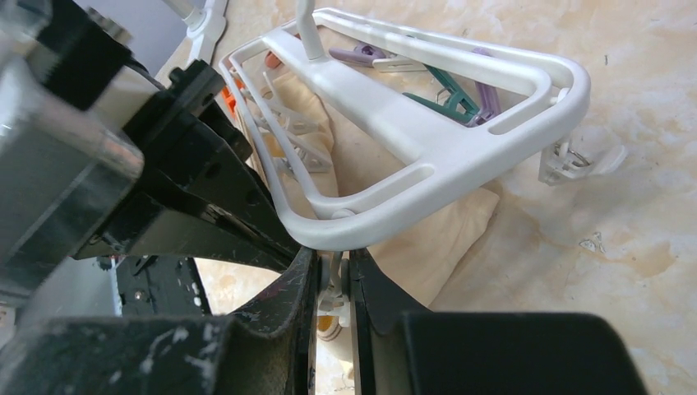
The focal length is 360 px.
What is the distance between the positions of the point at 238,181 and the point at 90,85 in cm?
7.7

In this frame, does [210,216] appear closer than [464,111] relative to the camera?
Yes

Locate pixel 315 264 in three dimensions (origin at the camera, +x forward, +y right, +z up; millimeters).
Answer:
(118, -11, -21)

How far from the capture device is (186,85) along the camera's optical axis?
0.13m

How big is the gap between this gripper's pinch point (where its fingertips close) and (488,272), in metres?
0.12

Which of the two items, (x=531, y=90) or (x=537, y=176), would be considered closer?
(x=531, y=90)

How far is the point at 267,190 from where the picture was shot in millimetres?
172

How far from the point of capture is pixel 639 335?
0.17 metres

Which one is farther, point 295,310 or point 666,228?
point 666,228

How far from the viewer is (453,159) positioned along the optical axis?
0.13 meters

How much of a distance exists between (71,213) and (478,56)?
0.17 m

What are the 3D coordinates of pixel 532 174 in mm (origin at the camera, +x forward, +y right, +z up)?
(222, 115, 16)

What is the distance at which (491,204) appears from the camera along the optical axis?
22.3 cm

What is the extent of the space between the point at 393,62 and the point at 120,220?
243 mm

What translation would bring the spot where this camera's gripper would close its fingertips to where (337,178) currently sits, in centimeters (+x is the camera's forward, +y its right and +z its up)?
(16.0, -0.6, 3.9)

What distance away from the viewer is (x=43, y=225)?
68 mm

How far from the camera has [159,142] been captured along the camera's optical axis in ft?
0.39

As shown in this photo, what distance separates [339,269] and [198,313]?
0.893 ft

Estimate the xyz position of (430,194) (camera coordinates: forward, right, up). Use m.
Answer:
(0.121, 0.028, 0.002)

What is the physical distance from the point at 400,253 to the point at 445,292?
38 mm

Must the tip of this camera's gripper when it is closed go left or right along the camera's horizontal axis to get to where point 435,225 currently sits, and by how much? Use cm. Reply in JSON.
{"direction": "right", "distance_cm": 5.9}

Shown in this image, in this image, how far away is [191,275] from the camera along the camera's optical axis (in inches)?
14.78

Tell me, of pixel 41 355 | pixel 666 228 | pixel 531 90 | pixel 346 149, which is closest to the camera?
pixel 41 355

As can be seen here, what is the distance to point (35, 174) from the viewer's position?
62 mm

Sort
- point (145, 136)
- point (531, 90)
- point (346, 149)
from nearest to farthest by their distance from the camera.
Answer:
point (145, 136)
point (531, 90)
point (346, 149)

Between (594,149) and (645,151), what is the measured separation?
23mm

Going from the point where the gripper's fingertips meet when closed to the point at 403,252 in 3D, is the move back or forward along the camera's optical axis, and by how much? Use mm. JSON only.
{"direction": "forward", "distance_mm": 82}
